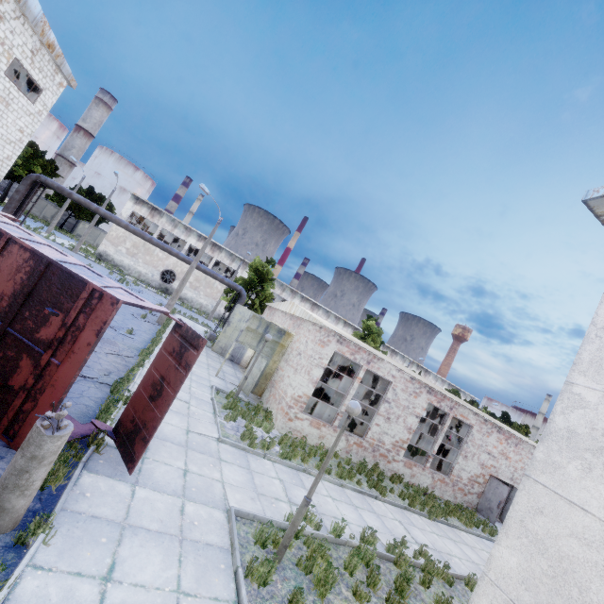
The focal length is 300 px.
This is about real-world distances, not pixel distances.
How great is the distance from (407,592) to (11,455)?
8498mm

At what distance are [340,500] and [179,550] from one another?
6325mm

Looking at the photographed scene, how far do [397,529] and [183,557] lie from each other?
26.2 feet

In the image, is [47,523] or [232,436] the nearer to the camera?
[47,523]

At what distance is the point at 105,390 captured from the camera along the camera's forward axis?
29.1ft

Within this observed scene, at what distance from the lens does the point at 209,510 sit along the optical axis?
6.37 metres

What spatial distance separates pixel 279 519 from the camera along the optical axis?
731 cm

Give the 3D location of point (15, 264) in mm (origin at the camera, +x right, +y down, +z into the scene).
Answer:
(-5620, -731, 5926)

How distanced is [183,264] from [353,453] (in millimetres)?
36364

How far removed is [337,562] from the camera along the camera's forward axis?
6.89 meters

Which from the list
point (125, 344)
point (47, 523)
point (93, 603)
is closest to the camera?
point (93, 603)

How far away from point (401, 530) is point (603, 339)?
31.2 ft

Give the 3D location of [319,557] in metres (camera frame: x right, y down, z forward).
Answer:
(0.36, 5.30, 6.27)

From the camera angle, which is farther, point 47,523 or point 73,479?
point 73,479

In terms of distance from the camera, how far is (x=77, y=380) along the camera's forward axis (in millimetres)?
8570

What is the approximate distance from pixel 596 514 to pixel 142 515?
21.5 feet

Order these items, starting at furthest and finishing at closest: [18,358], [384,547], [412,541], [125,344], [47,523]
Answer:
1. [125,344]
2. [412,541]
3. [384,547]
4. [18,358]
5. [47,523]

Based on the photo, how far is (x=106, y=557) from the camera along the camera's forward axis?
4363mm

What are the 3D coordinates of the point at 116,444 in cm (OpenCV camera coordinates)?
(-407, 312, 663)

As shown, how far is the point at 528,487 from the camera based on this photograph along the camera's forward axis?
3898 mm

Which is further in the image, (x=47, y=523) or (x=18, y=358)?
(x=18, y=358)

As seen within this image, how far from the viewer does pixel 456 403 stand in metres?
16.4

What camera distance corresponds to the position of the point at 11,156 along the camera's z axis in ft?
59.3
